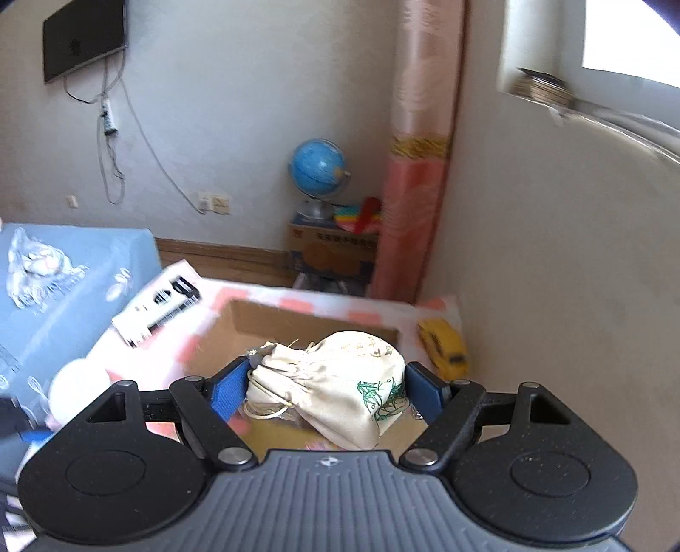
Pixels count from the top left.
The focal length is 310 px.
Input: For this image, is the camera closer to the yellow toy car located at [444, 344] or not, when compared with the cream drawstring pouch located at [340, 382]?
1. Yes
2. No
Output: 2.
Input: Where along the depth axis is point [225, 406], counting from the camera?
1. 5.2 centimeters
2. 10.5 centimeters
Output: 2.
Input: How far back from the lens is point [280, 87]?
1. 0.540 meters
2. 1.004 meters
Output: 2.
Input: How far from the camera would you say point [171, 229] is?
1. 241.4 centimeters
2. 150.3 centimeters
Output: 2.
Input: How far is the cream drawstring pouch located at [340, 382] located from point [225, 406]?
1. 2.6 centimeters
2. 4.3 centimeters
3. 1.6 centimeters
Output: 2.
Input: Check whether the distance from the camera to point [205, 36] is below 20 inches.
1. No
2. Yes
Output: 1.
